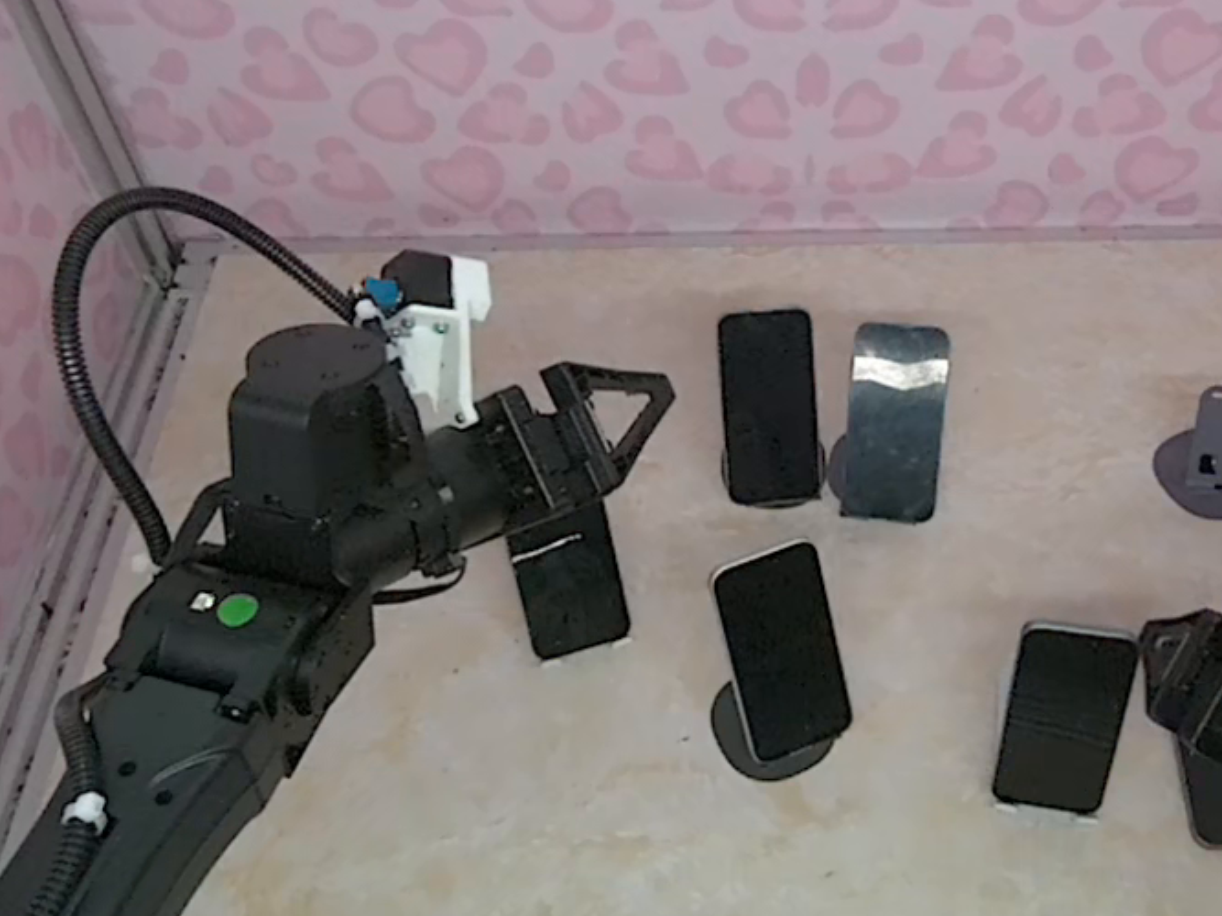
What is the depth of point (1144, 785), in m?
0.912
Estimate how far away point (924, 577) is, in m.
1.018
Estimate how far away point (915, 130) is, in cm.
117.6
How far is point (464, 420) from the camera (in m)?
0.652
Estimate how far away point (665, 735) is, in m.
0.935
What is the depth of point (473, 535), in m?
0.649
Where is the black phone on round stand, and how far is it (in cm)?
(775, 610), 83.7 cm
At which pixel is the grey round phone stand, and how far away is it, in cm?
(1221, 468), 102.7 cm
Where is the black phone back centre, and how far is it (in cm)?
(768, 365), 99.5 cm
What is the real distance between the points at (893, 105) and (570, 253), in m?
0.315
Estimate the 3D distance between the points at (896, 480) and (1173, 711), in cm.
33.3
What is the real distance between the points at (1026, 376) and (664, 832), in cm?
47.9
